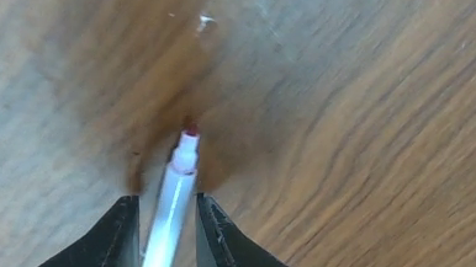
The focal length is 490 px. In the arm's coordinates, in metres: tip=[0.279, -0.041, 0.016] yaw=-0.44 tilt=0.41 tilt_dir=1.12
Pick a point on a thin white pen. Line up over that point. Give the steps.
Thin white pen: at (178, 183)
Spot straight below the gripper: (165, 202)
Gap right in the picture ≈ 0.004 m
Gap up in the picture ≈ 0.006 m
Picture right, in the arm's axes = (cos(yaw), sin(yaw)) = (cos(-0.44), sin(-0.44)) = (0.905, -0.426)
Picture up, in the arm's axes = (-sin(yaw), cos(yaw)) = (0.426, 0.905)
Move = gap right × picture right + gap up × picture up = 0.004 × (0.905, -0.426) + 0.006 × (0.426, 0.905) = (0.006, 0.004) m
New position = tip + move = (0.279, -0.041) + (0.006, 0.004) = (0.285, -0.037) m
Length of the move = √(0.006² + 0.004²) = 0.007 m
Lined up to begin with (within 0.02 m)? 0.007 < 0.02, so yes
